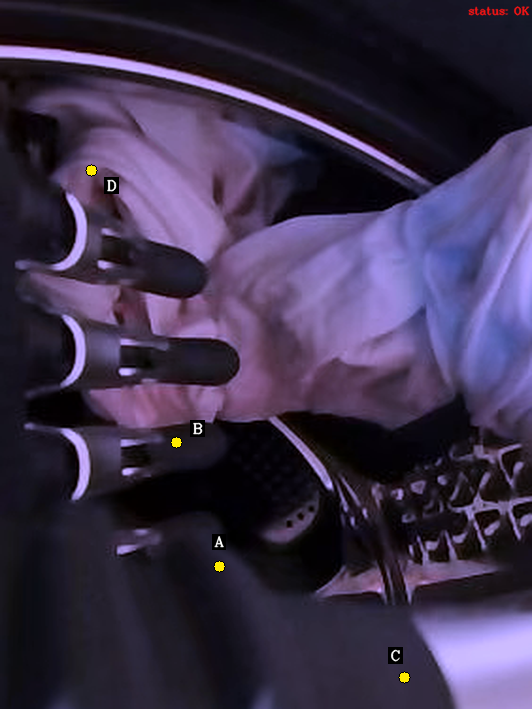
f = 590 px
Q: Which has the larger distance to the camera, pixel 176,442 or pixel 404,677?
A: pixel 176,442
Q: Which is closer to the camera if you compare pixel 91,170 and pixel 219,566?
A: pixel 219,566
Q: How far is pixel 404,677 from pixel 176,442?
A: 108 millimeters
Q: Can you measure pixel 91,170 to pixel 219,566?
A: 222 millimeters
